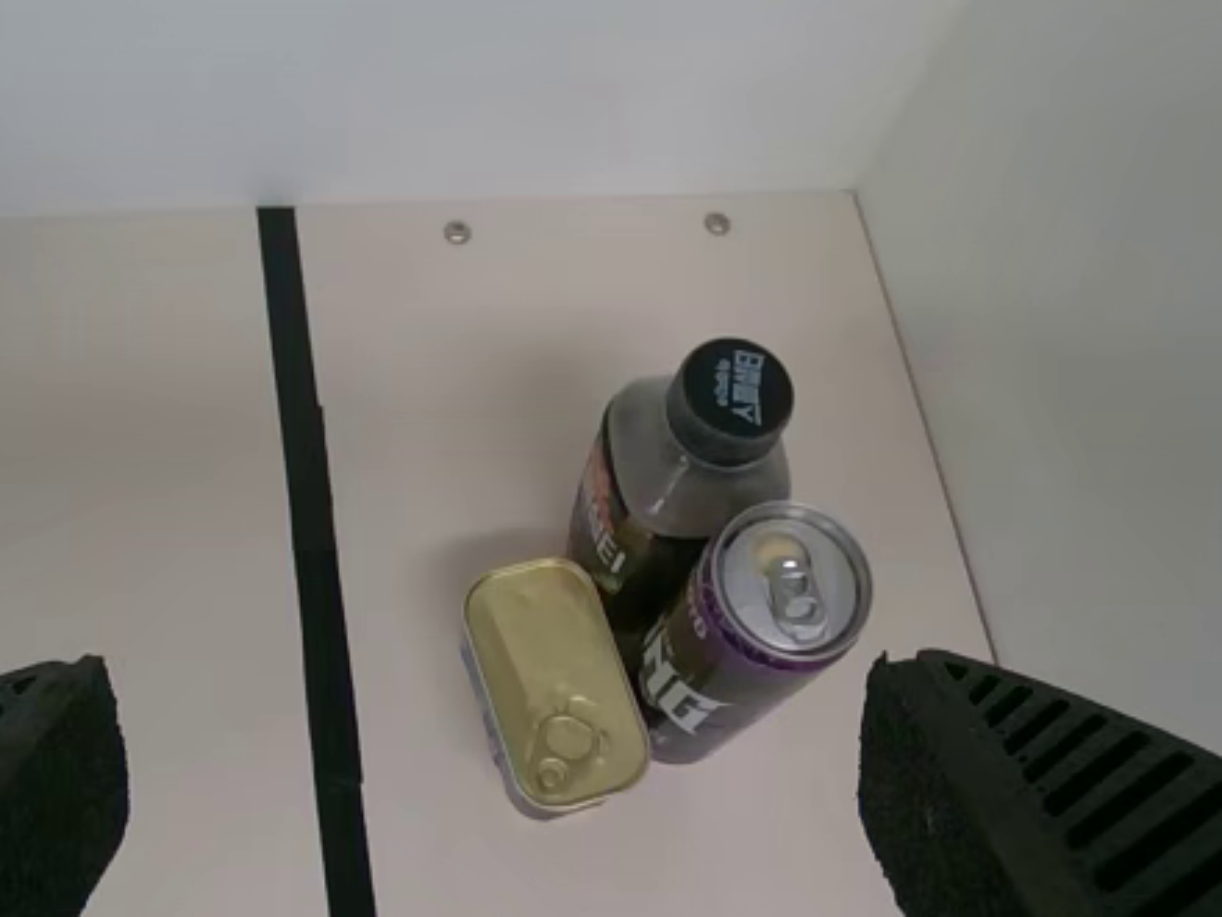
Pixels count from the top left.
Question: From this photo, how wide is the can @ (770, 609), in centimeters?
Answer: About 5.1 centimeters.

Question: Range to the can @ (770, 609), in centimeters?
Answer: It's 34.8 centimeters away.

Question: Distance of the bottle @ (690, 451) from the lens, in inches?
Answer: Roughly 14.4 inches.

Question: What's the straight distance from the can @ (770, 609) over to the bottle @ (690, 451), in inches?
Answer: Estimated: 2.4 inches.

